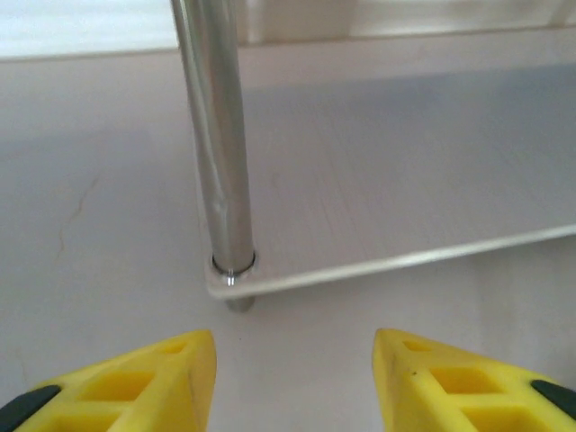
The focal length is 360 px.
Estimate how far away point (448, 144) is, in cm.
30.6
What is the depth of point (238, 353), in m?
0.26
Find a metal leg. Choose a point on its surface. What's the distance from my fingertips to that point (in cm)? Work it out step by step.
Where the fingertips would meet: pixel (294, 347), depth ≈ 9.4 cm
Metal leg: pixel (204, 22), depth ≈ 10.9 cm
Ahead = object depth − fingertip depth = 10.9 − 9.4 = 1.5 cm
Right of the fingertips ≈ -2.8 cm
Down from the fingertips ≈ -9.5 cm
Straight-line distance = √(ahead² + right² + down²) = √(1.5² + (-2.8)² + (-9.5)²) = 10.0 cm
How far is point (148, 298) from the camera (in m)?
0.28
